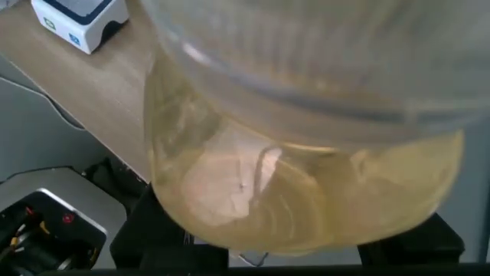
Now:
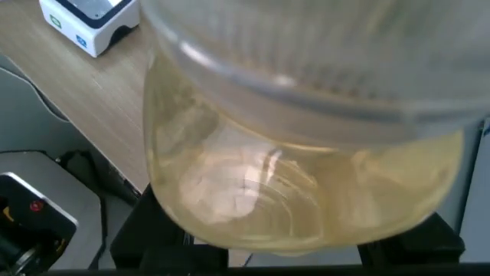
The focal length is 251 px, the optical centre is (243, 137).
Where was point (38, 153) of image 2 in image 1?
[66, 169]
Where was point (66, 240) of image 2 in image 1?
[97, 249]
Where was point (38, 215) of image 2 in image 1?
[70, 227]
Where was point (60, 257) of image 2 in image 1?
[93, 265]
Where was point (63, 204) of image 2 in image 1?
[91, 214]
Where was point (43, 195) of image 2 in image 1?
[73, 208]
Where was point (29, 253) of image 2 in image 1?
[66, 263]
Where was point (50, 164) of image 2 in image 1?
[78, 178]
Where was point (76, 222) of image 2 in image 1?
[105, 231]
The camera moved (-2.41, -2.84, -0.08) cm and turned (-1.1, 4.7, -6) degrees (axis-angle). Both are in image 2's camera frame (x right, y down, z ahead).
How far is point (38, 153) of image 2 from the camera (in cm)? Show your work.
Match in image 1: (66, 169)
Lens distortion: small
Corrected for the turn = (66, 169) rotated by (1.1, -4.7, 6) degrees = (31, 145)
Parallax in y = 145 - 153 = -8 px, too small to triangulate
Depth by eye ≈ 83.1 cm
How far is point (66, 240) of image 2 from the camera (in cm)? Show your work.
Match in image 1: (97, 249)
Lens distortion: small
Corrected for the turn = (97, 249) rotated by (1.1, -4.7, 6) degrees = (58, 232)
Parallax in x = 58 - 66 = -8 px, too small to triangulate
Depth by eye ≈ 80.7 cm
